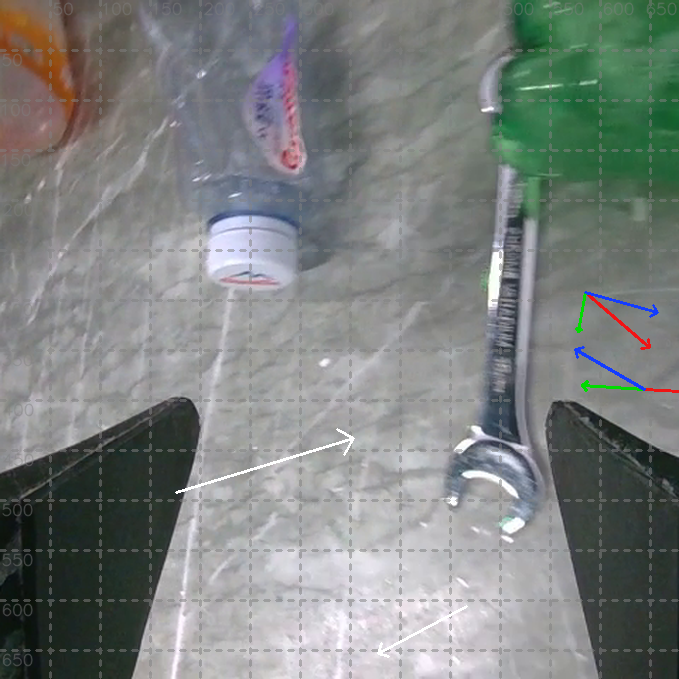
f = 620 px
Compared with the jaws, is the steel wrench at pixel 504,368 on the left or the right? right
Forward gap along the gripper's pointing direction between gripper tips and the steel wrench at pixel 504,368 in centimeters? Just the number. 5.1
